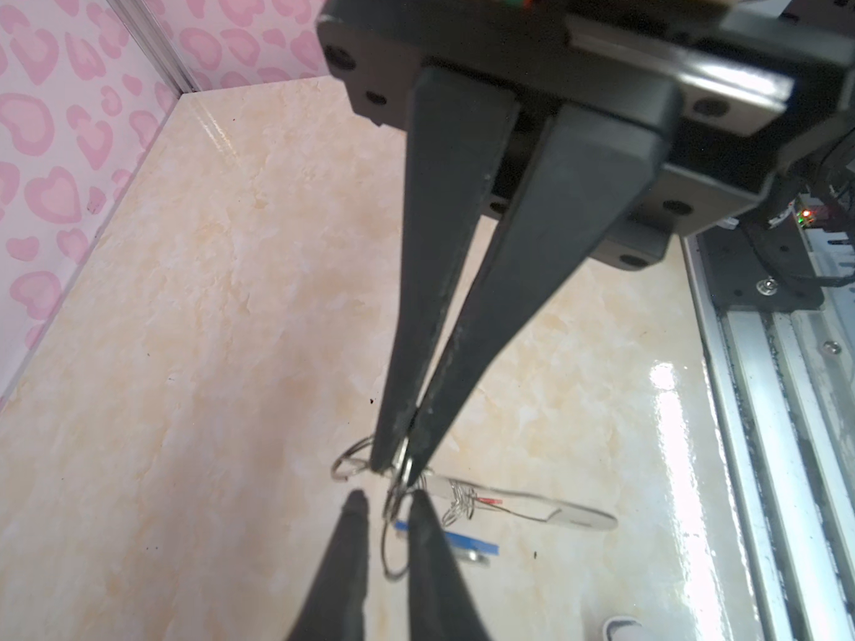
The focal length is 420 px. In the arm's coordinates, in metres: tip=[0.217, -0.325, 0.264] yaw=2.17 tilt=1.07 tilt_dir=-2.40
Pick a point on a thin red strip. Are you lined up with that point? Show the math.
Thin red strip: pixel (491, 501)
Going straight down, the gripper lands at: (468, 553)
Offset right in the picture: about 0.020 m
Offset up in the picture: about 0.030 m
Picture right, in the arm's axes = (cos(yaw), sin(yaw)) = (cos(2.17), sin(2.17)) = (-0.564, 0.826)
Picture up, in the arm's axes = (-sin(yaw), cos(yaw)) = (-0.826, -0.564)
Move = offset right * picture right + offset up * picture up = 0.020 * (-0.564, 0.826) + 0.030 * (-0.826, -0.564) = (-0.036, 0.000) m
New position = tip + move = (0.217, -0.325) + (-0.036, 0.000) = (0.181, -0.325) m
Distance to move = sqrt((-0.036)^2 + 0.000^2) = 0.036 m
Lined up (within 0.02 m)? 0.036 >= 0.02, so no
